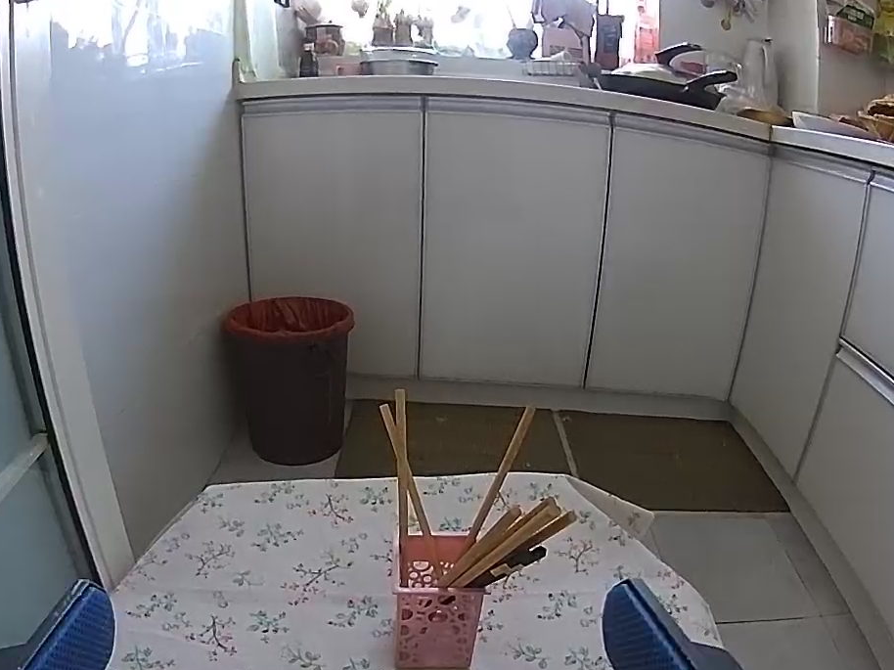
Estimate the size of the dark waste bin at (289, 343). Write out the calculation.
Physical size ~ 36.9 cm
Edges: (288, 297), (288, 464)
Size in pixels = 464 - 297 = 167 px
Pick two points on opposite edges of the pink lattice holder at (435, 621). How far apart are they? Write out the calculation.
Physical size ~ 6.9 cm
Edges: (396, 601), (482, 601)
Size in pixels = 482 - 396 = 86 px
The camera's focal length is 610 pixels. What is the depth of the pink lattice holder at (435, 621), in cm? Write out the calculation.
Depth = focal length * physical size / size in pixels = 610 * 6.9 / 86 = 48.9 cm
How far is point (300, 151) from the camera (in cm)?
121.2
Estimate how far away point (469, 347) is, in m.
1.392
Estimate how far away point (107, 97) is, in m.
0.690
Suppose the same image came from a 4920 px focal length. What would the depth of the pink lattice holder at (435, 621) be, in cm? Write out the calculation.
Depth = focal length * physical size / size in pixels = 4920 * 6.9 / 86 = 394.7 cm
